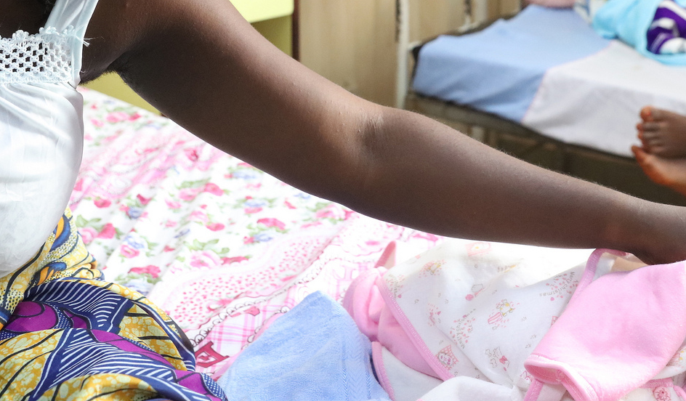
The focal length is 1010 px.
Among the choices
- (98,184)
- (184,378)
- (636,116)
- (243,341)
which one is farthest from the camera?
(636,116)

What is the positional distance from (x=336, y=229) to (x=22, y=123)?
31.7 inches

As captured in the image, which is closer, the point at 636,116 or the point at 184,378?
the point at 184,378

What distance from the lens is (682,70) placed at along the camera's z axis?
9.91 ft

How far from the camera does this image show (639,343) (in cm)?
113

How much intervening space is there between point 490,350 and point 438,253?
19 cm

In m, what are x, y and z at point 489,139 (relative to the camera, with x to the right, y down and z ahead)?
(0.53, -0.22, 3.61)

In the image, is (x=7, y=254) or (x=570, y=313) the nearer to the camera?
(x=7, y=254)

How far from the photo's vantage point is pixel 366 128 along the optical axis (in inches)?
46.6

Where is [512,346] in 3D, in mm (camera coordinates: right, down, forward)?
(205, 175, 1212)

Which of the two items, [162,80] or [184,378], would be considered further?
[162,80]

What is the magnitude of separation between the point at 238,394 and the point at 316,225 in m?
0.58

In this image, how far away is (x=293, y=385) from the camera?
47.8 inches

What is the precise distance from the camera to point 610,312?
3.77 feet

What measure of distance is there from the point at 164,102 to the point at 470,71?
2.05 meters

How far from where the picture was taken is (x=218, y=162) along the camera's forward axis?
6.63 feet

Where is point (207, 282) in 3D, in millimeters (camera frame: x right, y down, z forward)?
(-202, 122, 1560)

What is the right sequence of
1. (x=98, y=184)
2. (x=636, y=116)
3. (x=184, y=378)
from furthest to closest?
1. (x=636, y=116)
2. (x=98, y=184)
3. (x=184, y=378)

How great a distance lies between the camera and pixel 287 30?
3.32 metres

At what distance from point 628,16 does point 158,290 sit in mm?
2256

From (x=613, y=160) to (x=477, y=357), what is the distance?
176 cm

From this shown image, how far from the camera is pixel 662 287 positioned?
1.13 metres

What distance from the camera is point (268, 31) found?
11.1 feet
